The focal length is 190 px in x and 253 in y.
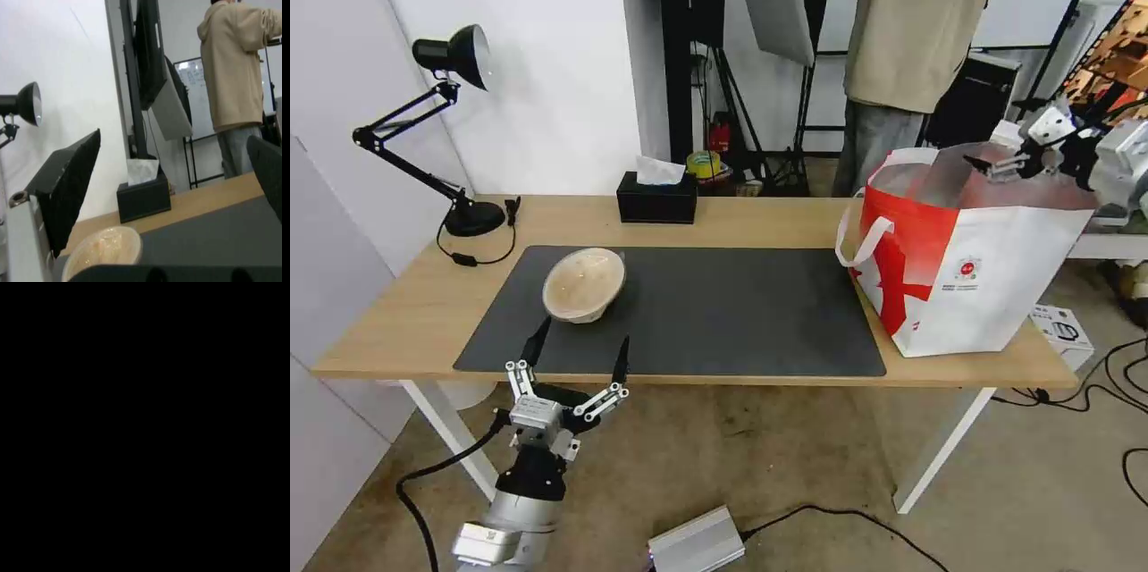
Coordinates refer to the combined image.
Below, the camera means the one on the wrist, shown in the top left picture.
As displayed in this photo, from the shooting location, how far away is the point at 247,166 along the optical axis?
1.257m

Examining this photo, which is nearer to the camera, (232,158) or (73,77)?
(73,77)

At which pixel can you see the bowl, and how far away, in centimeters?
(103, 251), 47.6 centimeters

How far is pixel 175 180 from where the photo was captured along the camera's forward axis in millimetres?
3074

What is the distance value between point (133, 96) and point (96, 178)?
0.382 m

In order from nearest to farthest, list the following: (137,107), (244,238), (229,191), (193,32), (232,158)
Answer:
(244,238) < (229,191) < (137,107) < (232,158) < (193,32)

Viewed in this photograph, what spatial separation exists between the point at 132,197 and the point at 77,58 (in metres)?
0.538

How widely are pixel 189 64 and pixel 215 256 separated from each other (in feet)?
9.132

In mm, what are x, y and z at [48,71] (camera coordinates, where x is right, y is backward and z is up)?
(-413, -890, 236)

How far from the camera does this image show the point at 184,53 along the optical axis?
3140 millimetres

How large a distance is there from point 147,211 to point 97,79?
49.9 centimetres

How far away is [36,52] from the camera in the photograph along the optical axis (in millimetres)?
889

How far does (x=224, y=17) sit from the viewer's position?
121.8cm

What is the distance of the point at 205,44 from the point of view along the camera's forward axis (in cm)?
139.8

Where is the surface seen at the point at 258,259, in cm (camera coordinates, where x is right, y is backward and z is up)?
(25.3, -38.5, -19.3)

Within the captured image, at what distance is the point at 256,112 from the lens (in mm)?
1212

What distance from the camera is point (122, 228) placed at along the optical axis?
49.8 centimetres

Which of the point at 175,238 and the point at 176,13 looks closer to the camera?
the point at 175,238
